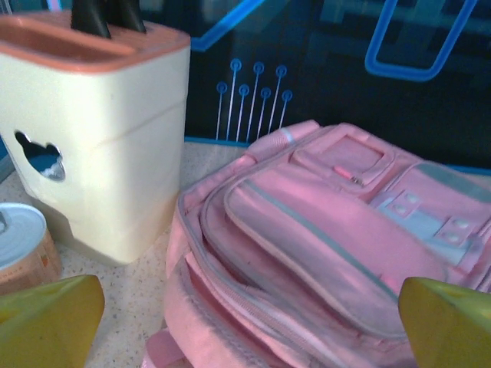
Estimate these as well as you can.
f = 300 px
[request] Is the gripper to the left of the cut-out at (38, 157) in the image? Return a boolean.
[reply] false
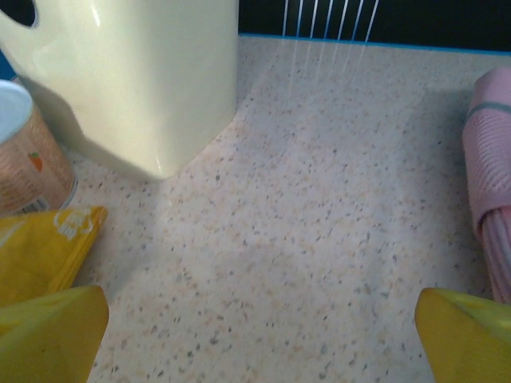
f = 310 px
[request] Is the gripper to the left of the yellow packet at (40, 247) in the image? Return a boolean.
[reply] false
